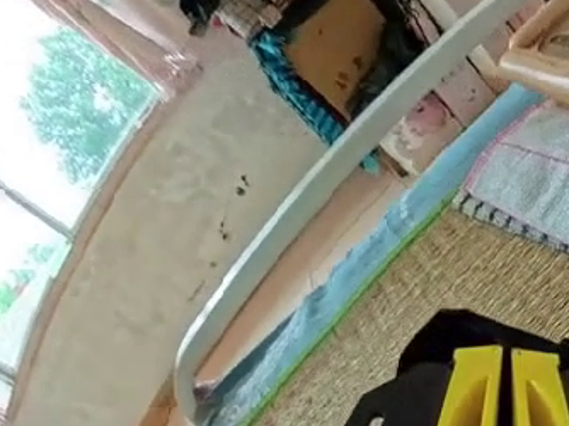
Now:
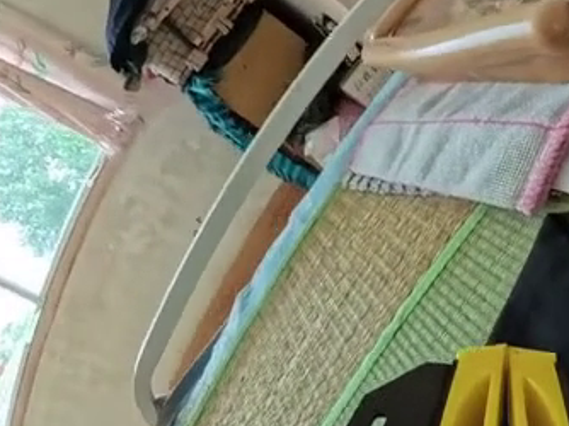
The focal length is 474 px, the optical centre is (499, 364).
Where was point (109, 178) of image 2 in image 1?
[160, 122]
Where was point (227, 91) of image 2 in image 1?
[296, 54]
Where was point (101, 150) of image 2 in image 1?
[154, 91]
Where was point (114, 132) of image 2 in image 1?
[171, 75]
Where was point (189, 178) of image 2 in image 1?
[241, 134]
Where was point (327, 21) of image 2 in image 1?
out of view
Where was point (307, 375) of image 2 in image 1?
out of view
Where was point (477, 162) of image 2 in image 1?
out of view
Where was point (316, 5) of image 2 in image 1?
out of view
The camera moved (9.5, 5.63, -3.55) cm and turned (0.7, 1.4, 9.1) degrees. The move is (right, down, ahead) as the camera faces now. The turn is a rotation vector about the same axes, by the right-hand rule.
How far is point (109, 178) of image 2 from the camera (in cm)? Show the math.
In image 1: (160, 122)
Lens distortion: too large to triangulate
Depth by eye: about 192.3 cm
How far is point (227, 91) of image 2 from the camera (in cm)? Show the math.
In image 1: (296, 54)
Lens distortion: too large to triangulate
Depth by eye: about 159.0 cm
